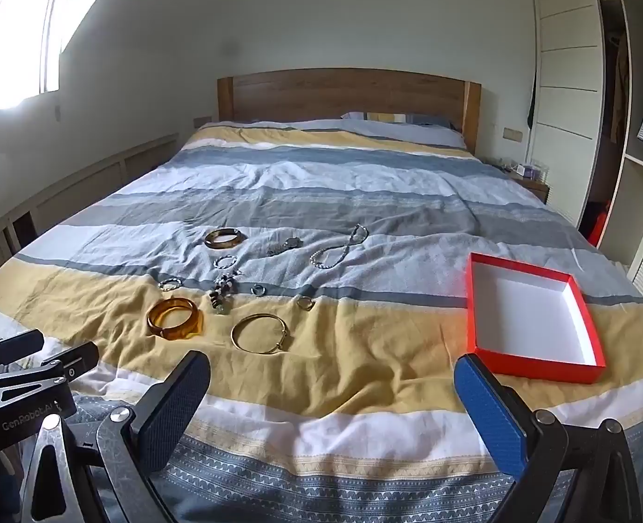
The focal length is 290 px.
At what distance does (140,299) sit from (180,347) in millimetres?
144

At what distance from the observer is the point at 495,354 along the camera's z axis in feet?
0.852

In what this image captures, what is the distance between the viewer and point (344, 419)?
9.62 inches

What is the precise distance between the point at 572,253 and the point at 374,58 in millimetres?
1755

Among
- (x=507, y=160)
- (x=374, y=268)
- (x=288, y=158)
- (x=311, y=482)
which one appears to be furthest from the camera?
(x=507, y=160)

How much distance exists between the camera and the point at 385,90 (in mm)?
1633

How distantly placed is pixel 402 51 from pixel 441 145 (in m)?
0.771

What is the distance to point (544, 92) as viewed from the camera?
129.4 cm

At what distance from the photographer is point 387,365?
0.293 m

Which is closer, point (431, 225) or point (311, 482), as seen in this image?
point (311, 482)

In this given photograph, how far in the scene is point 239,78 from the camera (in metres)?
1.712

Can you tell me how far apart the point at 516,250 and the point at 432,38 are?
70.51 inches

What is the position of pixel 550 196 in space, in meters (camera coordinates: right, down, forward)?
(1.517, -0.453, 1.437)

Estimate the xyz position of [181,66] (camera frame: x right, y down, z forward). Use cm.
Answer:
(-112.3, -154.6, 168.5)

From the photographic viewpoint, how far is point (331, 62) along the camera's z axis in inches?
63.89

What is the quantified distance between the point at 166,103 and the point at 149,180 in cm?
131.3

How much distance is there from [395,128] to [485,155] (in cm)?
81.2

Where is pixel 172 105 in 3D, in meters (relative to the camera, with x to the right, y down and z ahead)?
(-1.224, -1.274, 1.862)

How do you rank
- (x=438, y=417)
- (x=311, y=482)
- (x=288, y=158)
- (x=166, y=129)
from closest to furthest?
1. (x=311, y=482)
2. (x=438, y=417)
3. (x=288, y=158)
4. (x=166, y=129)

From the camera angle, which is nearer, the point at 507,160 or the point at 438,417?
the point at 438,417

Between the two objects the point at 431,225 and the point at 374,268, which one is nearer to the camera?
the point at 374,268

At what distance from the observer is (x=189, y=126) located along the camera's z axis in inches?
78.09

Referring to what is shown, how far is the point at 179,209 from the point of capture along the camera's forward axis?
675mm
